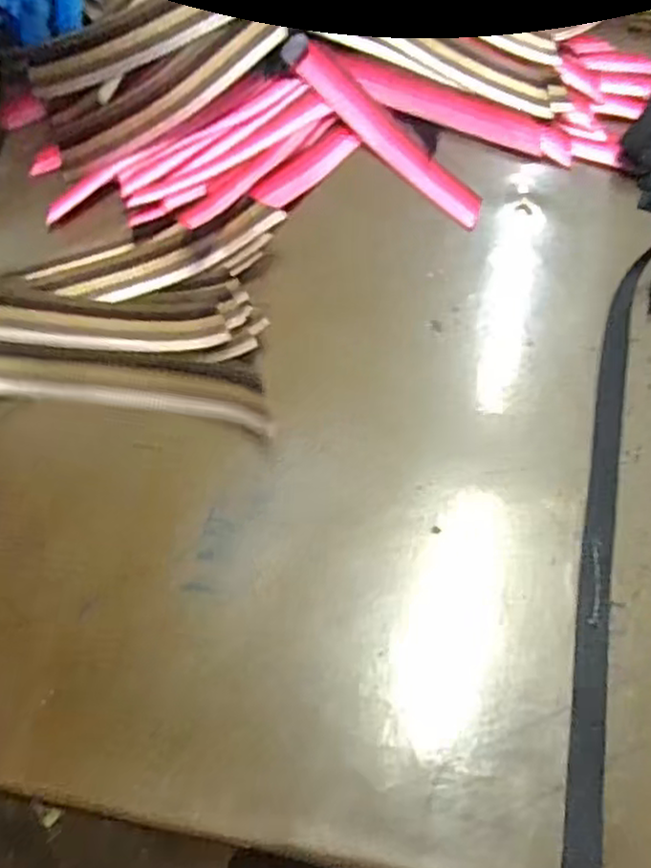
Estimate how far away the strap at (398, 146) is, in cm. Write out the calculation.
Endpoints: (300, 53), (476, 225)
True size ≈ 16.6 cm
Size in pixels = √((476 − 300)² + (225 − 53)²) = 246 px
Focal length ≈ 710 px
Distance from the camera = focal length × true size / size in pixels = 710 × 16.6 / 246 = 47.9 cm
